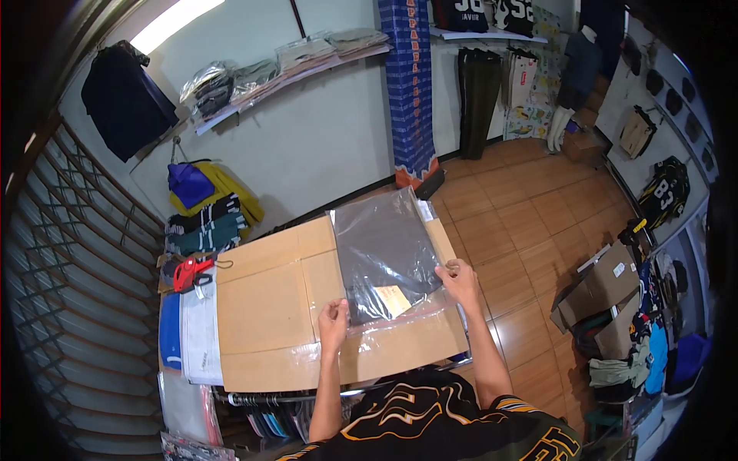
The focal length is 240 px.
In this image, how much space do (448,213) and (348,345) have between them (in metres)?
1.45

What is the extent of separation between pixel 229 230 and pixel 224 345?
1.830 feet

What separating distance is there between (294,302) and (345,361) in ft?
0.73

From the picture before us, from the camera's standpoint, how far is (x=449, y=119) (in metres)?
1.68

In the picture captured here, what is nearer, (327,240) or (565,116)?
(327,240)

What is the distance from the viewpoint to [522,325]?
1.26 meters

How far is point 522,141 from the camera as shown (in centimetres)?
189.2

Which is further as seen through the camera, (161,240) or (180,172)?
(161,240)

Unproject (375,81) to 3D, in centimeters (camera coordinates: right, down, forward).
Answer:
(7.2, -106.3, 136.6)

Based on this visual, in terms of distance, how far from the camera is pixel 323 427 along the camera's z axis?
36.6 centimetres

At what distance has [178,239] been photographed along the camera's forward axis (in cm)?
93.2

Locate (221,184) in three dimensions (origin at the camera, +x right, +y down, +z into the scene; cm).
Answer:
(-95.9, -34.5, 134.1)

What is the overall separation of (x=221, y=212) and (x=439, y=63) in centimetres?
176.0

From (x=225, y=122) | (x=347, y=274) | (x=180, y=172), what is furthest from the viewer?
(x=225, y=122)

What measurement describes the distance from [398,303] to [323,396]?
29.3cm

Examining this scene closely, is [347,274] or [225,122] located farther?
[225,122]

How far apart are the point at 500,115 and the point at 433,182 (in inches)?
38.86

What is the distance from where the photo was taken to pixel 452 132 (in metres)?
1.74

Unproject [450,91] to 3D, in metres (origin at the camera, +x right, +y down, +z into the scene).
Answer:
(0.664, -1.125, 1.496)

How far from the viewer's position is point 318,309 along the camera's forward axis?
24.06 inches

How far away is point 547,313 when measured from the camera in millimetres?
1226

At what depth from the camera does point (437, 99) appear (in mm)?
1571

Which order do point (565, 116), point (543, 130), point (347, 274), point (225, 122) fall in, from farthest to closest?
1. point (543, 130)
2. point (565, 116)
3. point (225, 122)
4. point (347, 274)
